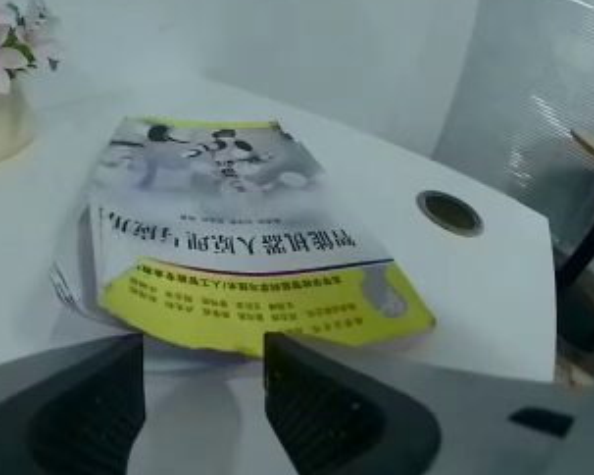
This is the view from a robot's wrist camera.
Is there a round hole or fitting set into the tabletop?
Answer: Yes, near the right side.
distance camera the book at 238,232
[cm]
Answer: ~18.6cm
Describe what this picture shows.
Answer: A paperback with a grey, white and yellow cover printed with Chinese characters lies on a white table in front of dark gripper fingers, with pink and white flowers in a vase at the left.
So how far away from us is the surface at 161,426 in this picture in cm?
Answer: ~11.1cm
